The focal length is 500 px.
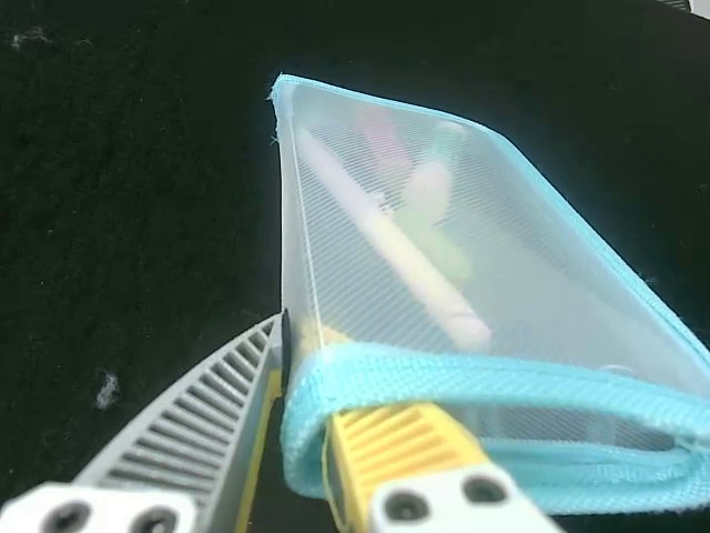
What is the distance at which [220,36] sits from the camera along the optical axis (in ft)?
0.950

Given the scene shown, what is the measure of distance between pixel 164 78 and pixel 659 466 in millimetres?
272

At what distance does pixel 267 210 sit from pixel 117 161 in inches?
2.98

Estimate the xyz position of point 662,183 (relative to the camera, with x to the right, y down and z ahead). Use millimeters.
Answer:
(205, -49, 326)

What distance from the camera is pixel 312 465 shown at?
0.372 feet

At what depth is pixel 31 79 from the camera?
25.2 cm

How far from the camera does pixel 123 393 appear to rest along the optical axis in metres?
0.207

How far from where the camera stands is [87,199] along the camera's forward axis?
9.28 inches

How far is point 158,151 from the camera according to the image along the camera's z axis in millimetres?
253

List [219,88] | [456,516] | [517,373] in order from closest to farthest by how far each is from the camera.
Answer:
1. [456,516]
2. [517,373]
3. [219,88]

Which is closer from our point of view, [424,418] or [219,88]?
[424,418]

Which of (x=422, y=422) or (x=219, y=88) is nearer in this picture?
(x=422, y=422)

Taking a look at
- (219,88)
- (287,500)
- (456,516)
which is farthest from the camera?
(219,88)

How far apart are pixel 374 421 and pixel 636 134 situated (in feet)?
1.076

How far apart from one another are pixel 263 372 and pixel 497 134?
24.4 centimetres

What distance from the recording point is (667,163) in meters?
0.334

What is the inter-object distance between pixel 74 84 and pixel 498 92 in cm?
24.5

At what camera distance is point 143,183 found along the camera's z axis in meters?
0.245

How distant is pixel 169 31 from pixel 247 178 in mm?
100

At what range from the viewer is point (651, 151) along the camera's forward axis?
334 mm

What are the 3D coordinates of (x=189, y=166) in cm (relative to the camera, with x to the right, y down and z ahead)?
(-7.7, -4.7, 25.4)

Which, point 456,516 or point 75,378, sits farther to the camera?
point 75,378

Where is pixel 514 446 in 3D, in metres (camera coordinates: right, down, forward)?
(0.045, 0.049, 0.134)
